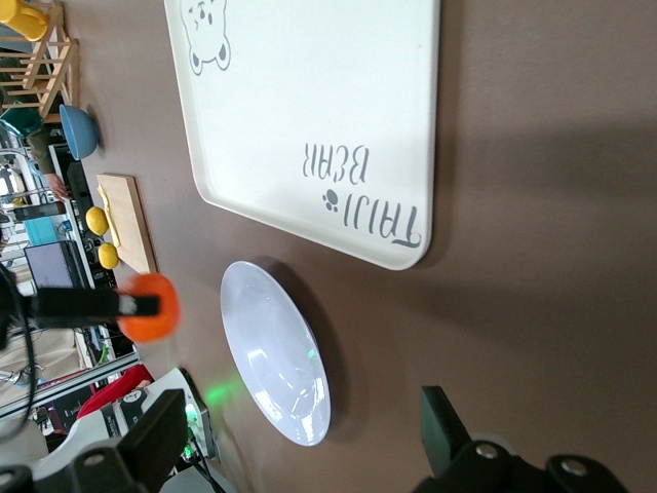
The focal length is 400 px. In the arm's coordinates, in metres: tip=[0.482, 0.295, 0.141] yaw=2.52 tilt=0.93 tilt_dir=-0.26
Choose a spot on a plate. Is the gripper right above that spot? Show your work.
Plate: at (272, 344)
Where the gripper would land: (490, 286)
Gap right in the image ~ -0.256 m
Gap up in the image ~ -0.183 m
Image right, in the arm's axes = (cos(yaw), sin(yaw)) = (cos(2.52), sin(2.52)) = (-0.813, 0.582)
Image up, in the arm's axes = (-sin(yaw), cos(yaw)) = (-0.582, -0.813)
Move = gap right * image right + gap up * image up = -0.256 * (-0.813, 0.582) + (-0.183) * (-0.582, -0.813) = (0.315, 0.000) m
Goal = tip + move = (0.482, 0.295) + (0.315, 0.000) = (0.797, 0.295) m
Length of the move = sqrt(0.315**2 + 0.000**2) = 0.315 m
Lined up (within 0.02 m)? 0.315 >= 0.02, so no
